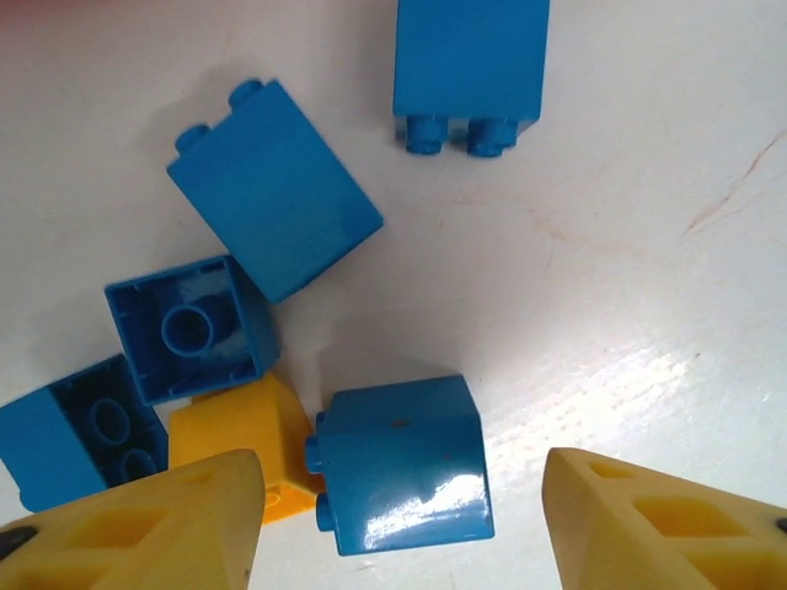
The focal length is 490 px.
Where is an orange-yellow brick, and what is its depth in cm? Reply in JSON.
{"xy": [258, 417], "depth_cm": 12.4}
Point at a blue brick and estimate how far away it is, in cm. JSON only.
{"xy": [261, 177], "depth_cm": 10.5}
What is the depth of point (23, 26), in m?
0.131
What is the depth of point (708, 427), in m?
0.144
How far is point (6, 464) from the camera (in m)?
0.115
